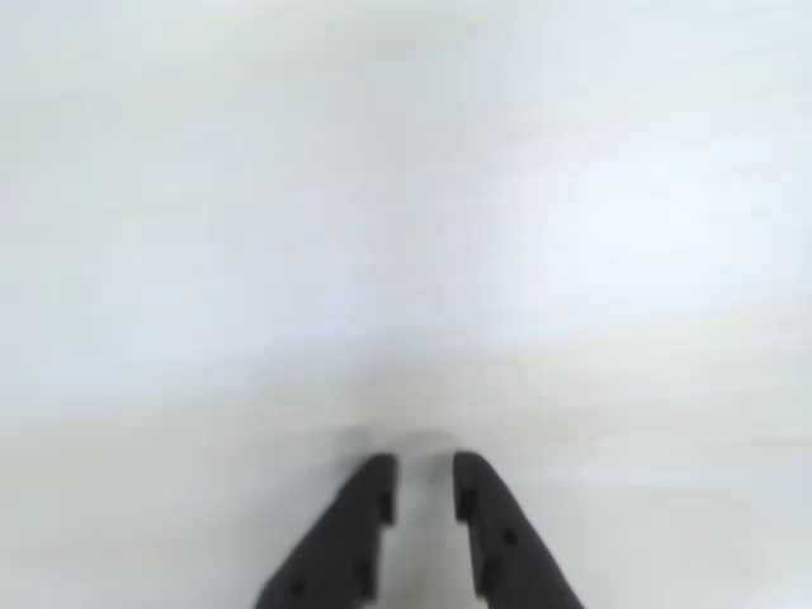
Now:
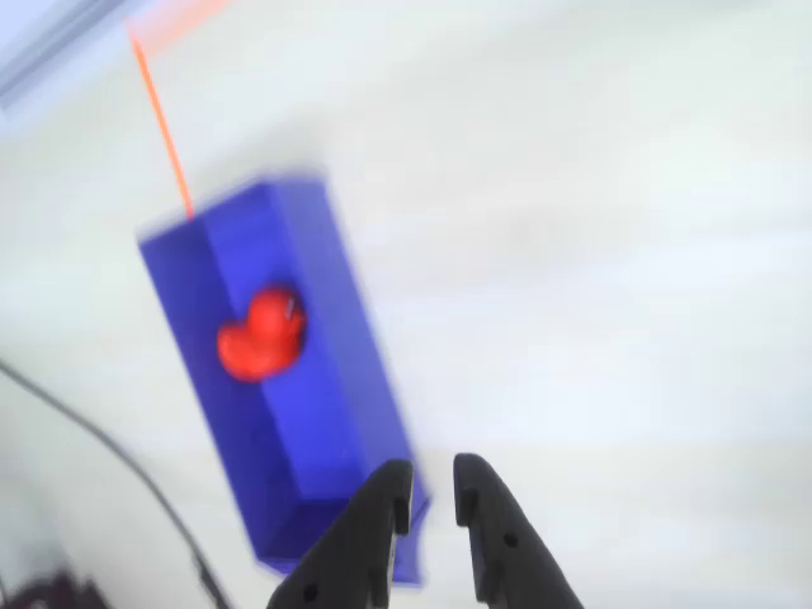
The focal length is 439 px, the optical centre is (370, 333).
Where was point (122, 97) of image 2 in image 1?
out of view
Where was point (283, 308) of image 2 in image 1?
out of view
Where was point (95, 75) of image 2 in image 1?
out of view
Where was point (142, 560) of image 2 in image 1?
out of view
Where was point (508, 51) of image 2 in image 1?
out of view
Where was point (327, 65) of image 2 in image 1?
out of view
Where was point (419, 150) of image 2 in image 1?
out of view
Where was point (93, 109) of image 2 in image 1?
out of view
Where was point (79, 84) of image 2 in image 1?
out of view
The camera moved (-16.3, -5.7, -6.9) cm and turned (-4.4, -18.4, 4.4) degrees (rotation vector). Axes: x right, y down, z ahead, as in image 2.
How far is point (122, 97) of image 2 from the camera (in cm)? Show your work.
In image 1: out of view, so can't triangulate
Depth by eye ≈ 37.2 cm
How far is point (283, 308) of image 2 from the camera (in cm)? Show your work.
In image 1: out of view, so can't triangulate
Depth by eye ≈ 29.4 cm
